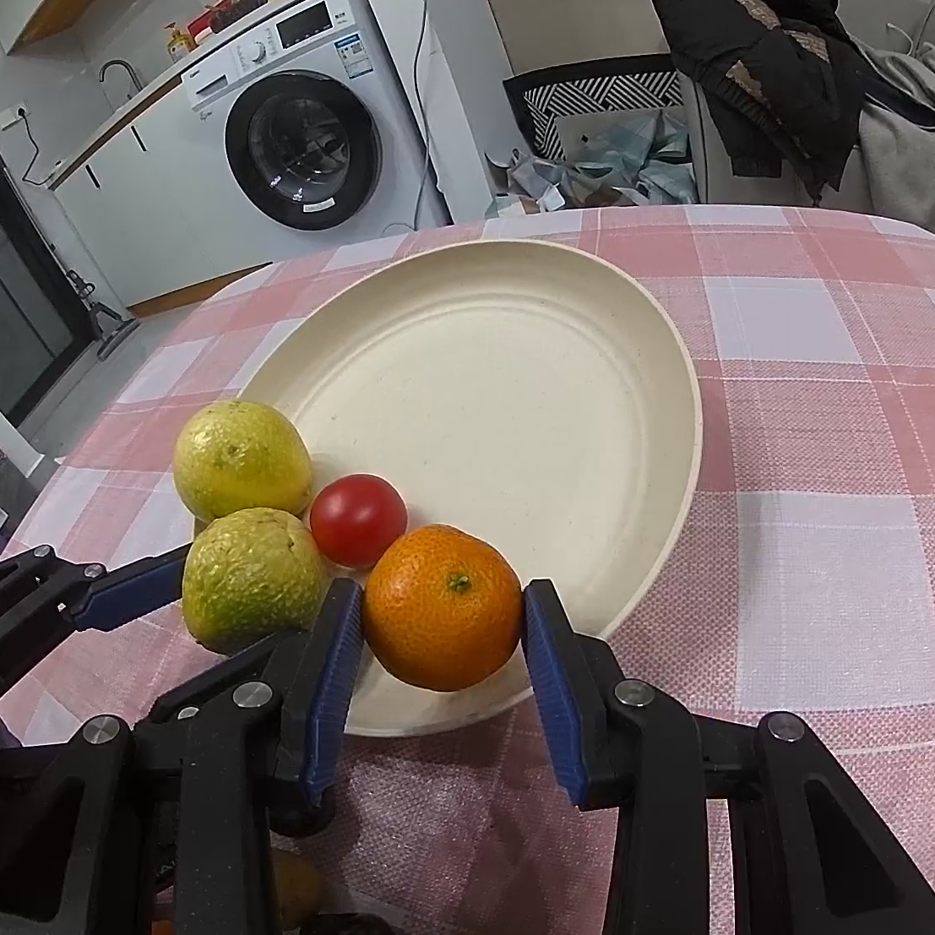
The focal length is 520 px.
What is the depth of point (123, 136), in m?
1.328
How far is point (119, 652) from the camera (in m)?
0.199
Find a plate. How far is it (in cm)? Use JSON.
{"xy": [518, 387], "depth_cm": 21.1}
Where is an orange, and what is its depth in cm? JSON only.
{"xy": [443, 596], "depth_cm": 11.0}
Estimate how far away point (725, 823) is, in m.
0.094
